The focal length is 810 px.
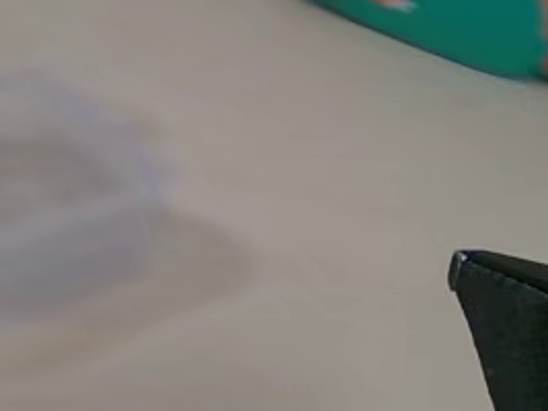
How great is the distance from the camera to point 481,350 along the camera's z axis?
0.102m

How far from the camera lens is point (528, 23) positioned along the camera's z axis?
1.674 ft

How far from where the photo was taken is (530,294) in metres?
0.092

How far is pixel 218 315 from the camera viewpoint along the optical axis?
300 millimetres

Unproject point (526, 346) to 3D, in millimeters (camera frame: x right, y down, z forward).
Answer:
(26, 15, 93)

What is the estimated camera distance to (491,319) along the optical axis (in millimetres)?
100

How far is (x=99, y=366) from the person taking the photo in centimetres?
26.9

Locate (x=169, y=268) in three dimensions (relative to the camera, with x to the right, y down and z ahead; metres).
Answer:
(-0.041, 0.024, 0.317)

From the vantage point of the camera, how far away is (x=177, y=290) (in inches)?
12.09

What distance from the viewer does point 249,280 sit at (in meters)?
0.319

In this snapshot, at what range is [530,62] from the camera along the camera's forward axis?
0.520 m
